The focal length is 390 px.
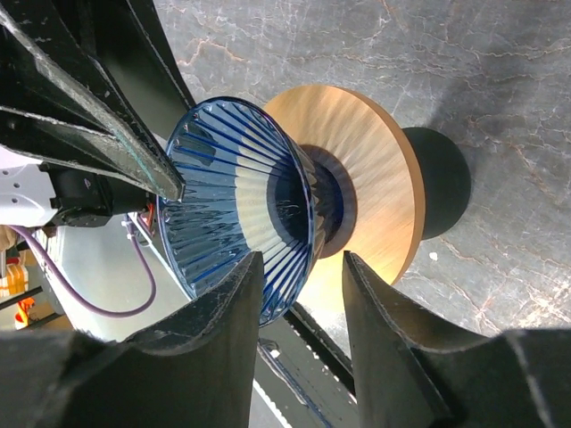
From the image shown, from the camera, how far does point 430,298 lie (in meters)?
0.319

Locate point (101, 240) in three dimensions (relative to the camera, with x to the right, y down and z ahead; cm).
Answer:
(-35.3, 5.1, 75.8)

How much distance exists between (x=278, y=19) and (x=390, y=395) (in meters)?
0.387

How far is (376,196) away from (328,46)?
22.3cm

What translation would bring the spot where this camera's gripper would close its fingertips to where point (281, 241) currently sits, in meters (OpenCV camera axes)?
(-0.008, -0.003, 0.056)

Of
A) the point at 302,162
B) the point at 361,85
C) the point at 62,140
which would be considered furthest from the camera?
the point at 361,85

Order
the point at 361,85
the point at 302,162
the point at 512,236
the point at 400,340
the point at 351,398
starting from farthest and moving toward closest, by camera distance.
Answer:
the point at 351,398
the point at 361,85
the point at 512,236
the point at 302,162
the point at 400,340

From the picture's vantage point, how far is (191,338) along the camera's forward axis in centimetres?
7.3

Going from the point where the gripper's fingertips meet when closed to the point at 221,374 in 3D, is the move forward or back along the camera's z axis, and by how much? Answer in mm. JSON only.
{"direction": "back", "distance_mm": 75}

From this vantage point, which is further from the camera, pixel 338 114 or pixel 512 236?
pixel 512 236

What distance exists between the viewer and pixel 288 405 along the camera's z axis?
0.462m

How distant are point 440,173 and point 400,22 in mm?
127

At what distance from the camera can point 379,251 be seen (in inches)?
7.07

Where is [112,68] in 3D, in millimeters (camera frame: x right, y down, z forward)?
(-78, -66, 178)

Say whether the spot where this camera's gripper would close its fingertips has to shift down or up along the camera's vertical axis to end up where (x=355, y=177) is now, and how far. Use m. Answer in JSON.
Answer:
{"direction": "up", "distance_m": 0.035}

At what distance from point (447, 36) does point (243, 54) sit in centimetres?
22.4

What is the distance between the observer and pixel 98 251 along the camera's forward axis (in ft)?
2.552

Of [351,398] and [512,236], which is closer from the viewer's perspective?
[512,236]

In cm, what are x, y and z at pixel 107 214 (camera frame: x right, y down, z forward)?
(-23.8, 0.1, 52.8)

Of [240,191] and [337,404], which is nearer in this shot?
[240,191]

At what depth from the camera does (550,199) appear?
0.248m

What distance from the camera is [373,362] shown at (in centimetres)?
8.2

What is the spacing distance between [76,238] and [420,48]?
80.8 centimetres

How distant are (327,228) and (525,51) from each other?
0.632ft

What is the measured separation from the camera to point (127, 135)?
162 mm

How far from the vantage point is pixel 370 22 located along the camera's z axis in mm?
314

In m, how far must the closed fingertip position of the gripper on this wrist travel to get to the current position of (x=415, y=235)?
0.056
